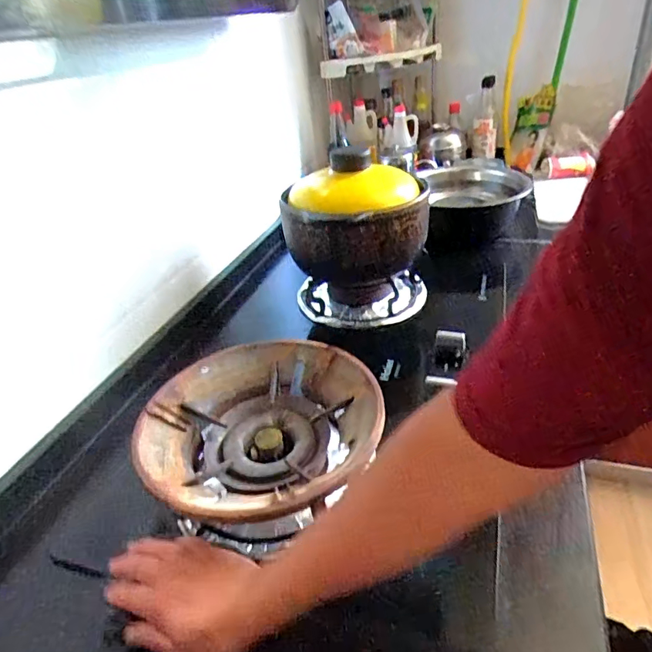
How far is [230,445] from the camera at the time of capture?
52.9 cm

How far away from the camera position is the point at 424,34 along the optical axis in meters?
1.277

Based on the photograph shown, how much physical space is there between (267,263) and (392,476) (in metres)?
0.758

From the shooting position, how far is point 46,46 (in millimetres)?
669

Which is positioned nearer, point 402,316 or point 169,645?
point 169,645

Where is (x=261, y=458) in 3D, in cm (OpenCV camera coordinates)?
(-6.8, 14.1, 51.2)

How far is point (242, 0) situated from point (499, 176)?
0.670m

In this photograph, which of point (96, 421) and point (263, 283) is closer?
point (96, 421)

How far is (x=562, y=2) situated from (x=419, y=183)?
0.942m

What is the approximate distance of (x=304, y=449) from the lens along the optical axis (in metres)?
0.514

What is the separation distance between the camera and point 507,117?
1.377 m

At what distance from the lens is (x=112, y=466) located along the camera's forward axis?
61.9 centimetres

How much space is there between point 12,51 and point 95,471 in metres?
0.581

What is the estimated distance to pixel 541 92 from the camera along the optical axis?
4.467ft

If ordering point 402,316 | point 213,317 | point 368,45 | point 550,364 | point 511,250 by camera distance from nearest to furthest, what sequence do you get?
1. point 550,364
2. point 402,316
3. point 213,317
4. point 511,250
5. point 368,45

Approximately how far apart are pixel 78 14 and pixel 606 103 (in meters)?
1.336

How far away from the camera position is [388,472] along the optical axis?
0.338 metres

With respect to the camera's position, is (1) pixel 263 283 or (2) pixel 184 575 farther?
(1) pixel 263 283

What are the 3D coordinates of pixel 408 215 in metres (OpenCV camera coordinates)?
(0.118, -0.159, 0.698)

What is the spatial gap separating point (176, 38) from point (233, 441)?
22.82 inches

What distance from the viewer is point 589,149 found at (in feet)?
4.283

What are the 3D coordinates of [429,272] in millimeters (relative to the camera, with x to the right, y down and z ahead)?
(219, -113, 1024)

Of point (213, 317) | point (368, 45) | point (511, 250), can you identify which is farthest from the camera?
point (368, 45)
